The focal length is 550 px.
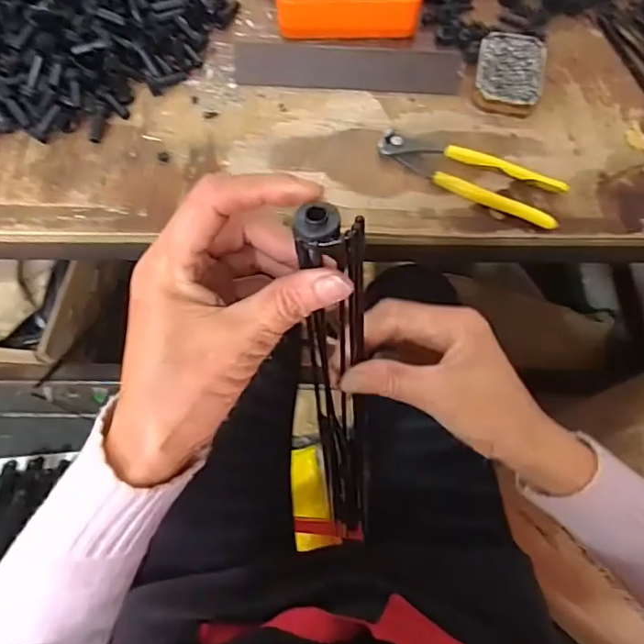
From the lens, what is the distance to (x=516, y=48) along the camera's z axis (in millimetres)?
508

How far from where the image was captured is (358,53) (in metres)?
0.501

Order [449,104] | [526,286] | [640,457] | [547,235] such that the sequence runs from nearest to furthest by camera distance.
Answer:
[547,235] → [449,104] → [640,457] → [526,286]

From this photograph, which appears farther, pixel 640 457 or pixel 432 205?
pixel 640 457

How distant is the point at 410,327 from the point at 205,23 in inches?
16.25

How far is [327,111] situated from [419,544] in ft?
1.281

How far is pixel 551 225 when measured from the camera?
0.456 m

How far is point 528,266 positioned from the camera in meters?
1.330

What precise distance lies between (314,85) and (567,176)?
0.826 feet

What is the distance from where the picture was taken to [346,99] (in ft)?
1.669

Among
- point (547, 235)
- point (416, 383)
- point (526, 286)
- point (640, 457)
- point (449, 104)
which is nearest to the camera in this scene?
point (416, 383)

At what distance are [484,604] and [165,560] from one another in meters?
0.260

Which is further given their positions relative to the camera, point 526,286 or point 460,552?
point 526,286

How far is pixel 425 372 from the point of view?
0.313m

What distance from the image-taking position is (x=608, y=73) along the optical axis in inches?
20.60

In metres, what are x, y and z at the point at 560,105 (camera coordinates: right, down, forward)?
(0.229, -0.208, 0.509)

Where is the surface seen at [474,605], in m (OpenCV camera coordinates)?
(0.119, 0.219, 0.455)

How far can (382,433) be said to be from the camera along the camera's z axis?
0.489 m

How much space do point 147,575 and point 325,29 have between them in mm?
527

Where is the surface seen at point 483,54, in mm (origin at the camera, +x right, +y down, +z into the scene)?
(156, -258, 505)

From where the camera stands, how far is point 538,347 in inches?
45.10

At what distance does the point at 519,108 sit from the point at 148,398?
0.427 metres

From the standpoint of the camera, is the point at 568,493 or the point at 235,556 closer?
the point at 568,493
